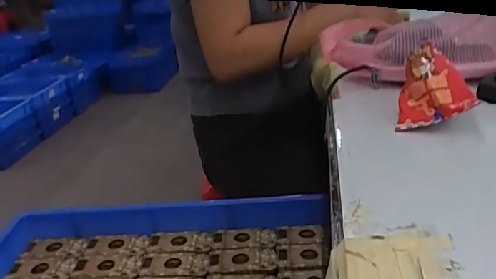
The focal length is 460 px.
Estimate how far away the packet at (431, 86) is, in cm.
52.7
